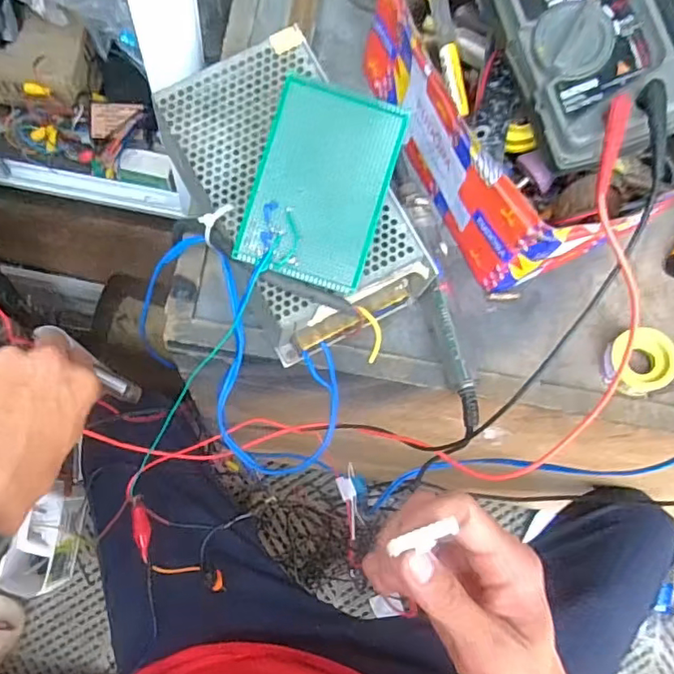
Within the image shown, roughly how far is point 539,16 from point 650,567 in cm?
54.2

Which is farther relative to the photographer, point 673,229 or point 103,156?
point 103,156

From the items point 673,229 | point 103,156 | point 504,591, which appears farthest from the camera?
point 103,156

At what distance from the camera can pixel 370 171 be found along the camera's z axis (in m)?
0.388

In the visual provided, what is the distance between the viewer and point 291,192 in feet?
1.238

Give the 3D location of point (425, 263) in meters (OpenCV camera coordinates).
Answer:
(0.054, -0.041, 0.408)

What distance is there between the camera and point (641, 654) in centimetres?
105.3

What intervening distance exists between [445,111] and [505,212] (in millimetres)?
78

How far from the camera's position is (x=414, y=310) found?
45.0 cm

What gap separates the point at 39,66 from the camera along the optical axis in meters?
0.711

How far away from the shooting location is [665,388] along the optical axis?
1.521 feet

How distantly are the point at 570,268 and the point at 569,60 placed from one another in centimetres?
14.4

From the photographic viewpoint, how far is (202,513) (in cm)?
54.2

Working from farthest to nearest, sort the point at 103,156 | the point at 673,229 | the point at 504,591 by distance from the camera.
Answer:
the point at 103,156 → the point at 673,229 → the point at 504,591

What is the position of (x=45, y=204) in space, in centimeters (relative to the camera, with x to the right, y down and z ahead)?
(-47.5, -20.1, 91.9)

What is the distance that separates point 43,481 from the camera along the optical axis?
0.318 m

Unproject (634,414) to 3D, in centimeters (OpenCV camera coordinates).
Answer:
(21.1, 6.5, 44.3)

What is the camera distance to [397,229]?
406 millimetres

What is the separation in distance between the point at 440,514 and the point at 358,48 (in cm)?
38.8

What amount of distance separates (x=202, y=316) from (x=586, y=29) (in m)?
0.294

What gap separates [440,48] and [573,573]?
521 mm
